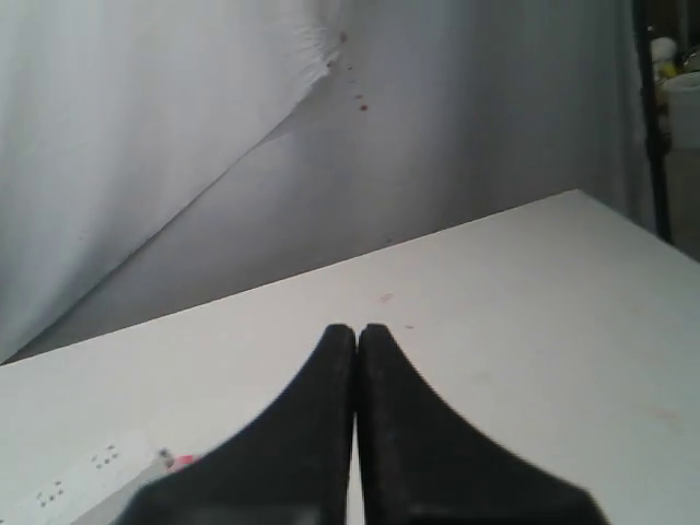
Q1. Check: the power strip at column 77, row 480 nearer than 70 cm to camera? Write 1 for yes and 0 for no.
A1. 1

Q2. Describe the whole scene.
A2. A white table fills much of the view, with a black gripper in the foreground at the bottom. At the lower left is a white strip with small dark holes, next to a grey item and a bit of something red. Greyish-white fabric hangs behind the table, and a dark pole and some blurry items are at the upper right.

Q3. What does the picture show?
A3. A dark two-fingered gripper points over a mostly bare white tabletop, with a pale grey curtain-like sheet behind it.

